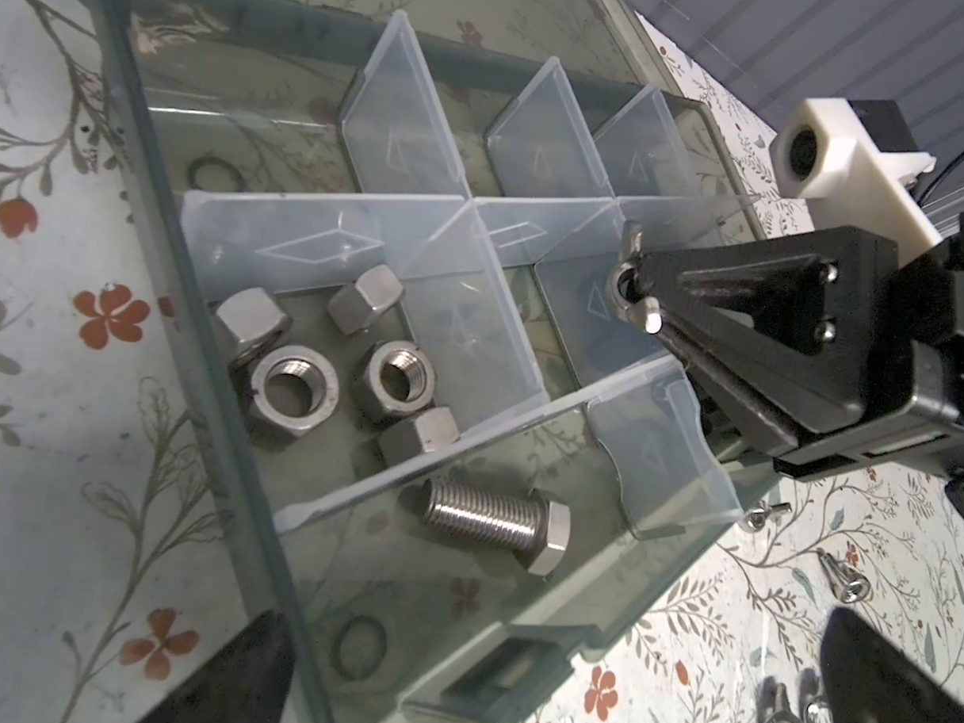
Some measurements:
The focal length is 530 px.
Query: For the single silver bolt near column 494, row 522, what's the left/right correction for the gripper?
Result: left by 0.8 in
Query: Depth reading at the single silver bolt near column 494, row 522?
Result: 6.8 in
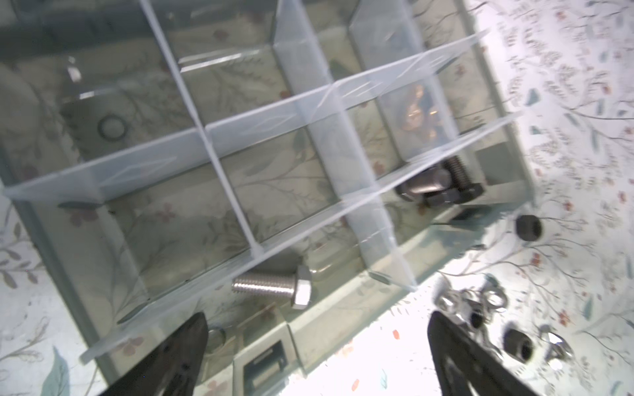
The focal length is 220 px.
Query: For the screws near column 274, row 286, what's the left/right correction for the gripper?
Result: left by 1.1 in
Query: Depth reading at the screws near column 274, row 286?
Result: 5.6 in
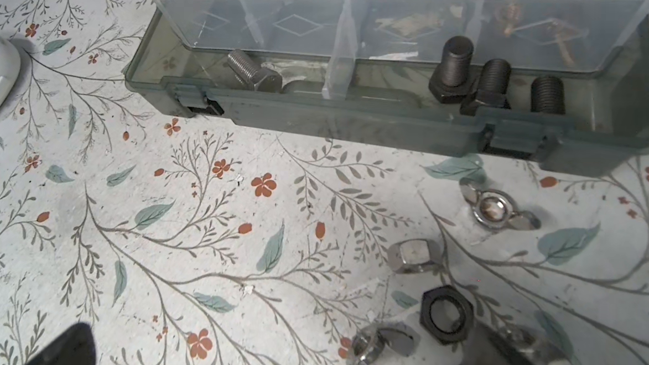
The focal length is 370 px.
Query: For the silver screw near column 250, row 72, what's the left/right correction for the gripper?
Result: left by 1.0 in
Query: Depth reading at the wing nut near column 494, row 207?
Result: 8.1 in
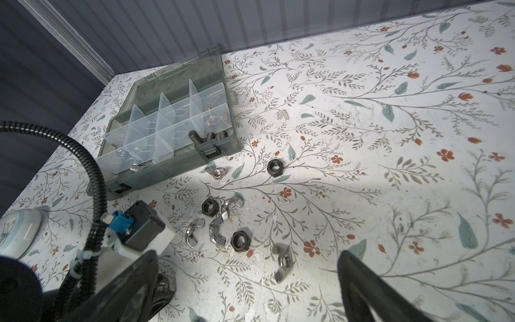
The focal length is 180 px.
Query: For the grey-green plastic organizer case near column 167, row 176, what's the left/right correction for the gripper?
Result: left by 6.2 in
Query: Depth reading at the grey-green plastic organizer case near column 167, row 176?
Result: 13.5 in
